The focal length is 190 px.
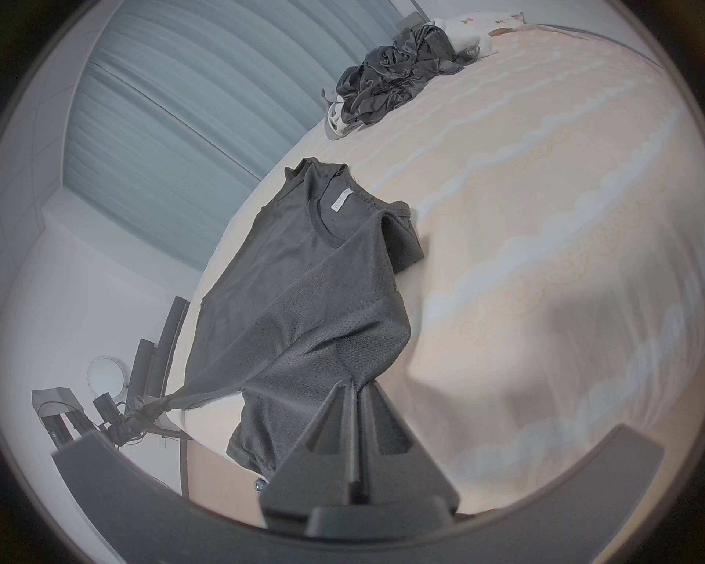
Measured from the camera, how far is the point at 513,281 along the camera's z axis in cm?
7.4

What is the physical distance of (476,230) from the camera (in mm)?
98

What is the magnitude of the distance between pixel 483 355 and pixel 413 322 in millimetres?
39

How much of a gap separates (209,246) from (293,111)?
1746mm

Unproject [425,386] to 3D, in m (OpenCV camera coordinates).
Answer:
(0.035, 0.050, 0.081)

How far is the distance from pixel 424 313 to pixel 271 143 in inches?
68.43

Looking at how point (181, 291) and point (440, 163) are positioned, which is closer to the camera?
point (440, 163)

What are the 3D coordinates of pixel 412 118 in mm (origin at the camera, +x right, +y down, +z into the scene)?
(87, -237, 217)

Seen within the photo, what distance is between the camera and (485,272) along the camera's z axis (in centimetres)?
8.5

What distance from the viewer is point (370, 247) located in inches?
4.36

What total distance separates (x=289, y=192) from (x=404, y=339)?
36.8 centimetres

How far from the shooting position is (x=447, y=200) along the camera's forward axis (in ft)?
0.397

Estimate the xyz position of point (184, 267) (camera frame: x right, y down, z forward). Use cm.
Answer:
(-225.7, -18.9, 203.5)

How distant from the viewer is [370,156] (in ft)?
0.763

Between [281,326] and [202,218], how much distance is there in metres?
2.227

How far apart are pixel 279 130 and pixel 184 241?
67.06 inches

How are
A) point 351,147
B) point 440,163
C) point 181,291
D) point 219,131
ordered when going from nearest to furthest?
1. point 440,163
2. point 351,147
3. point 219,131
4. point 181,291

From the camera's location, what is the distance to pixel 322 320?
0.124 meters

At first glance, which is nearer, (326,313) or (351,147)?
(326,313)

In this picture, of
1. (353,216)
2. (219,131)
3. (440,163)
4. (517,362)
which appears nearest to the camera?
(517,362)

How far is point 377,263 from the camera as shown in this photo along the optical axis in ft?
0.352

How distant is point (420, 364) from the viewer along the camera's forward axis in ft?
0.286

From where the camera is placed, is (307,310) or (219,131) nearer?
(307,310)
